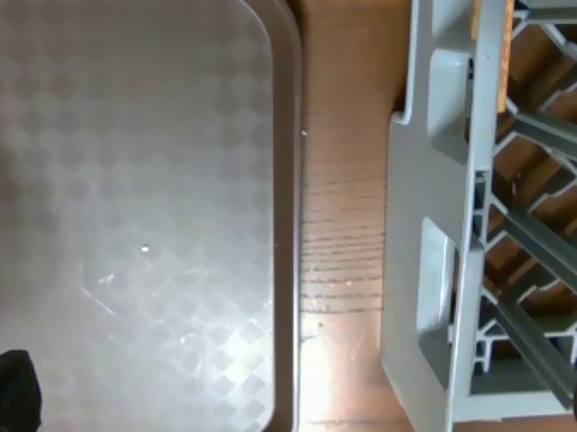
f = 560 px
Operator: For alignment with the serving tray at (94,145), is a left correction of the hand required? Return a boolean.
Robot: true
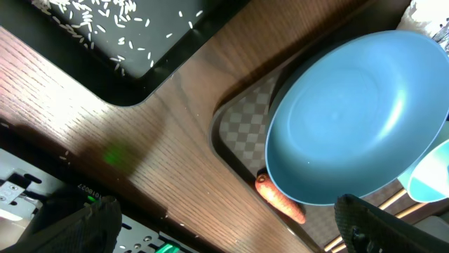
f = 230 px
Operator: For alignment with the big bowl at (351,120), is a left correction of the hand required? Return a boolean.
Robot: false
